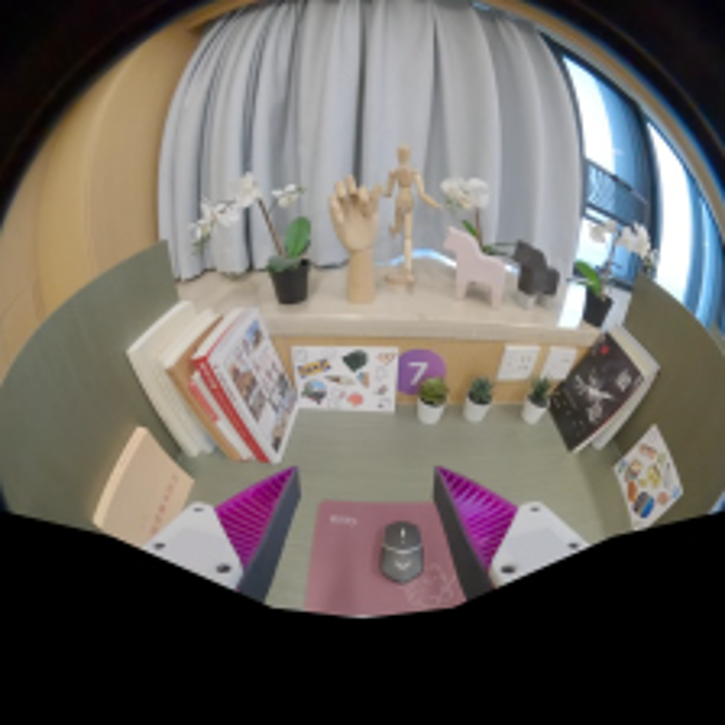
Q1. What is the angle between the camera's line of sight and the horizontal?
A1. Approx. 36 deg

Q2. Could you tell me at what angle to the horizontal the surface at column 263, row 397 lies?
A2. Approx. 77 deg

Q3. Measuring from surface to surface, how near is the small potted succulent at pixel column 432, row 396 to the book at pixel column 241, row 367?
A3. Approx. 26 cm

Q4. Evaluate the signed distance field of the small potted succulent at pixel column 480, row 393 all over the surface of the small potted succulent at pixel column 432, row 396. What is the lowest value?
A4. Approx. 4 cm

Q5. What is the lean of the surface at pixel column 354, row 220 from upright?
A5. Approx. 7 deg

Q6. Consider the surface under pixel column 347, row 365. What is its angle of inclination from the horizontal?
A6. Approx. 81 deg

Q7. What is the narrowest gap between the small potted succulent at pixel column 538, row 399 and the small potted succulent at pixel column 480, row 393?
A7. Approx. 8 cm

